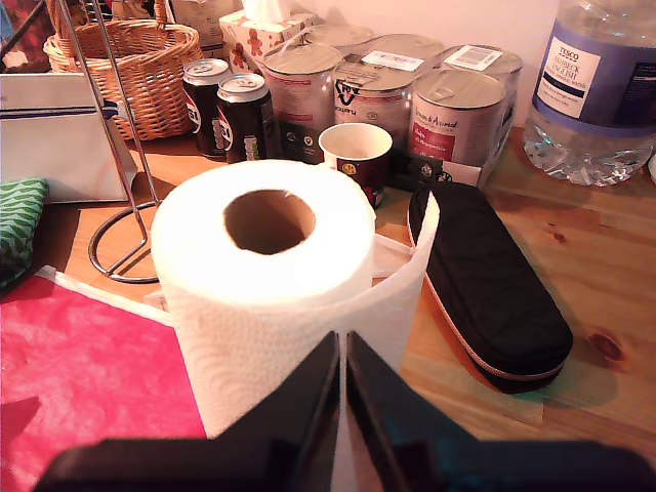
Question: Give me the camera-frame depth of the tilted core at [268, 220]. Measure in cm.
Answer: Approximately 22.1 cm.

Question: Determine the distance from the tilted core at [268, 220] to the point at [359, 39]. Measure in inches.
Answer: That's roughly 19.9 in.

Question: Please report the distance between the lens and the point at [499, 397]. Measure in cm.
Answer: I'd say 37.1 cm.

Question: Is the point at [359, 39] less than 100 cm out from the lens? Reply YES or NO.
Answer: YES.

